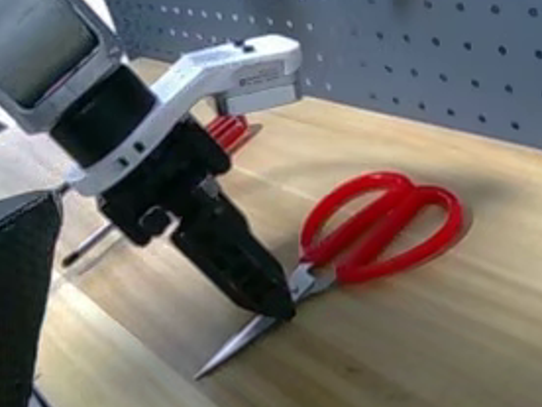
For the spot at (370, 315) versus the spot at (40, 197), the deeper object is the spot at (370, 315).
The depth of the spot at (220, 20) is 644 millimetres.
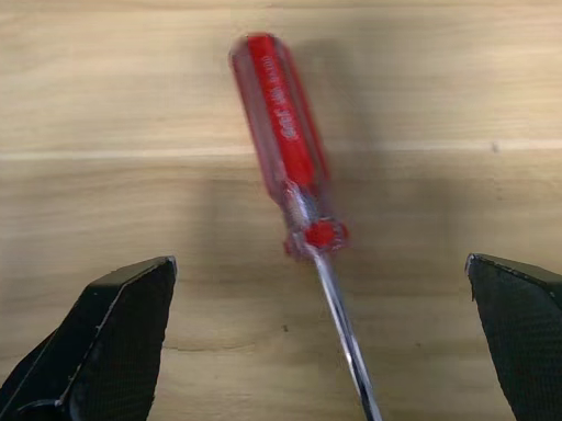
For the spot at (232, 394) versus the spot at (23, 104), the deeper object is the spot at (23, 104).
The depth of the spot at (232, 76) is 173 millimetres.
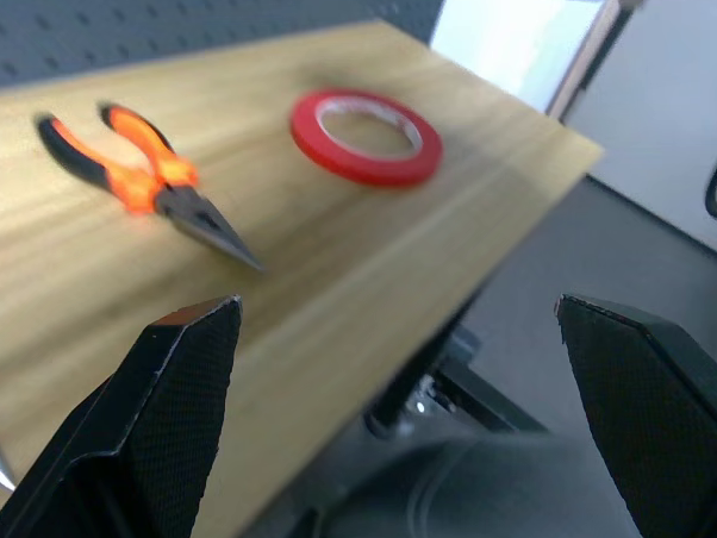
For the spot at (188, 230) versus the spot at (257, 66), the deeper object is the spot at (257, 66).
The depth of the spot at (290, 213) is 280 millimetres.
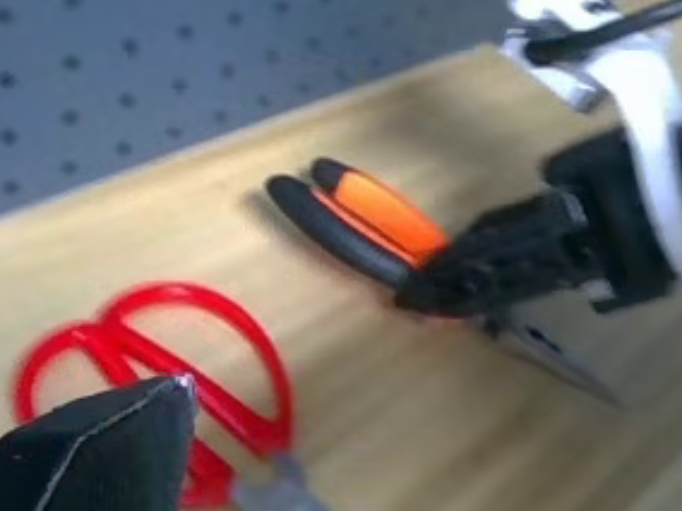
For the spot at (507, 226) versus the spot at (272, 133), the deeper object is the spot at (272, 133).
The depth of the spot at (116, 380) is 326 millimetres.
